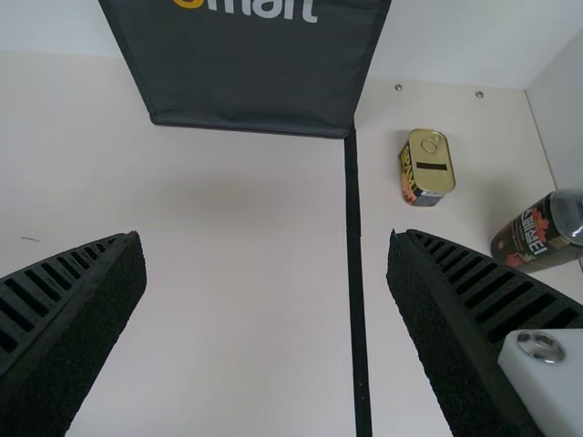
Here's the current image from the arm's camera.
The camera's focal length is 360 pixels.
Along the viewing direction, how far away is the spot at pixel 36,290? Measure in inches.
Close to 3.2 inches.
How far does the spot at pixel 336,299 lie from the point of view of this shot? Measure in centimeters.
The spot at pixel 336,299 sits about 43.7 centimeters away.
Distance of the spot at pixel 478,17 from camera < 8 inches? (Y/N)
N
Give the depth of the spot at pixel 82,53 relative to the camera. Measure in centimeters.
About 57.5 centimeters.
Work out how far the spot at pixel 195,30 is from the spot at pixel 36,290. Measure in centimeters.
38.4 centimeters or so.
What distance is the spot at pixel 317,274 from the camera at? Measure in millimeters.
About 449 millimeters.
